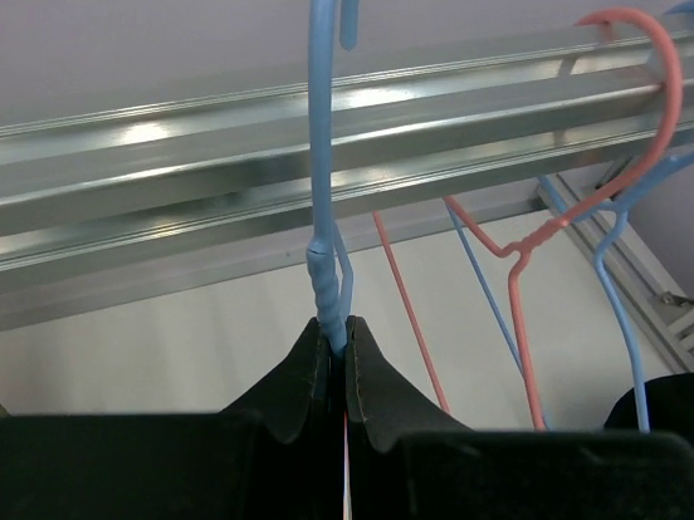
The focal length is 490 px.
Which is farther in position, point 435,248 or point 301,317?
point 435,248

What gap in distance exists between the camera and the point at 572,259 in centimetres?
74.0

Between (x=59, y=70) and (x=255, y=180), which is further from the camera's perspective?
(x=59, y=70)

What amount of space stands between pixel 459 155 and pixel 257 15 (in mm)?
338

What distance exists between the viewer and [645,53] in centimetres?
12.9

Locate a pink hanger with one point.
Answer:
[674, 91]

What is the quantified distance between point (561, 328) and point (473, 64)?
0.623 metres

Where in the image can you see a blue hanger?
[324,153]

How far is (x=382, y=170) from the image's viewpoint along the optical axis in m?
0.126

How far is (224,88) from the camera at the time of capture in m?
0.108

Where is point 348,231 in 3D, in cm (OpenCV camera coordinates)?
(0.2, -4.0, 70.7)

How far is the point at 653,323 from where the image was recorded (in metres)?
0.661

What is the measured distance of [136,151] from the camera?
0.097m

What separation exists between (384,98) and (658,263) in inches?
29.96

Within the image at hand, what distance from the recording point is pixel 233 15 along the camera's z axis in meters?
0.396

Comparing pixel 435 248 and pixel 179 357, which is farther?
pixel 435 248

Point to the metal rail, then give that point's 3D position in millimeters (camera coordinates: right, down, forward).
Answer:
(177,166), at (-34, -19, 98)

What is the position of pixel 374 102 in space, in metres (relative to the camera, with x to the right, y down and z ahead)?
(0.006, -0.036, 0.112)

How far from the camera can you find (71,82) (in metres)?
0.391

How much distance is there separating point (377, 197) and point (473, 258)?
0.593 m
